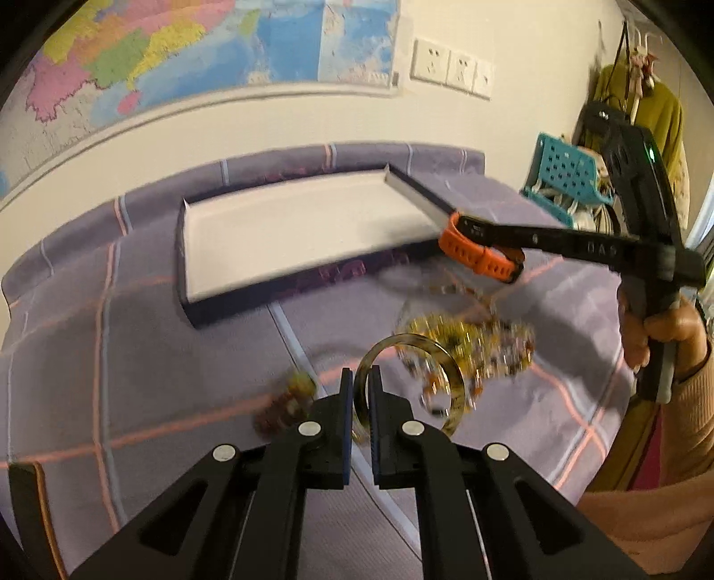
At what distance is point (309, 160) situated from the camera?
38.0 centimetres

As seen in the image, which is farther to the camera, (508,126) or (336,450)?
(508,126)

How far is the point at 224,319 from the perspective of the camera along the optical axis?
0.640ft

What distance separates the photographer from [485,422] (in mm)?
160

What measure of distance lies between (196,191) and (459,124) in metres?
0.546

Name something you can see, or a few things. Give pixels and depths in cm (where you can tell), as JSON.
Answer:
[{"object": "translucent olive bangle", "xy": [451, 379]}, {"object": "tray", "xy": [290, 232], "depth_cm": 27.7}, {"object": "teal crate", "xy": [567, 183], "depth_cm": 61.8}]

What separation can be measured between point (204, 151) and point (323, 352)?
344mm

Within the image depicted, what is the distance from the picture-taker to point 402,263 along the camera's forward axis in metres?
0.257

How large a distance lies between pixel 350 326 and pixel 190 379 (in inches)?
4.92

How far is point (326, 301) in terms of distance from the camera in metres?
0.221

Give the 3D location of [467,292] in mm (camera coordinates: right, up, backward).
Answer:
(105, 15, -246)

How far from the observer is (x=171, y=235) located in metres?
0.262

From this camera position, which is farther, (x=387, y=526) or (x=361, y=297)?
(x=361, y=297)

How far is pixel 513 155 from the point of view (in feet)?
2.079

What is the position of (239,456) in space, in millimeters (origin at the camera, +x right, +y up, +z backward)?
(-31, -40, -61)

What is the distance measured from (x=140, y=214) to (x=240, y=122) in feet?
0.639

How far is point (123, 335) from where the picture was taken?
6.64 inches

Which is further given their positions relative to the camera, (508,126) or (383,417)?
(508,126)
